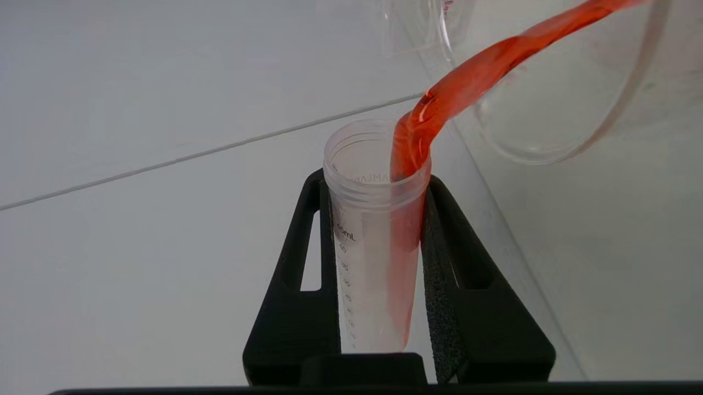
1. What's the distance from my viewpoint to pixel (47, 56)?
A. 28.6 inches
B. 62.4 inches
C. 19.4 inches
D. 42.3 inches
C.
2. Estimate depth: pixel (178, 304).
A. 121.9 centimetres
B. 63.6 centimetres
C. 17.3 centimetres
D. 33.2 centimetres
D.
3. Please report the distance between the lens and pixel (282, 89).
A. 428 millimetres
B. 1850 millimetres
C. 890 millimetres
A.
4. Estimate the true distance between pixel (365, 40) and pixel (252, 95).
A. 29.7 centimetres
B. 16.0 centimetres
B.
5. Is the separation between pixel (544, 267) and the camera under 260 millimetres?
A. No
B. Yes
A.
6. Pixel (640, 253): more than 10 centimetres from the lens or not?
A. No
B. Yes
B.
